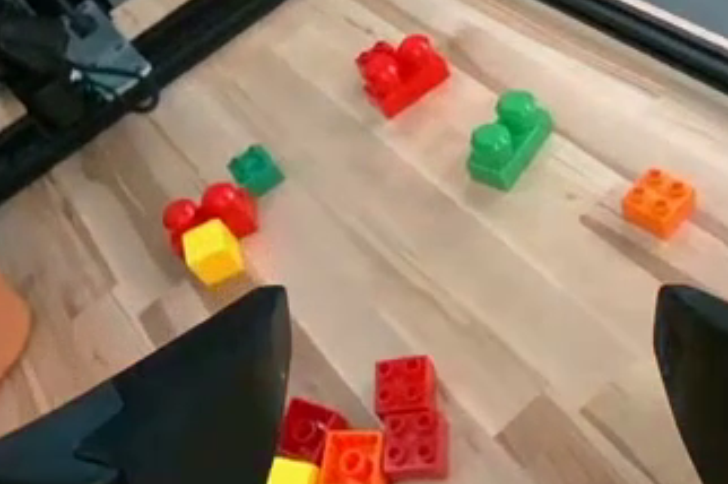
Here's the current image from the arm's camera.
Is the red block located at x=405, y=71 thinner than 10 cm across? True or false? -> true
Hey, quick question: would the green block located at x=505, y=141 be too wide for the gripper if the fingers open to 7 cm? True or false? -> false
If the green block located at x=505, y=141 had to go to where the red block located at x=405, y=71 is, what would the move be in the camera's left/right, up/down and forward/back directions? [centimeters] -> 6.7 cm to the left, 6.1 cm up, 8.6 cm forward
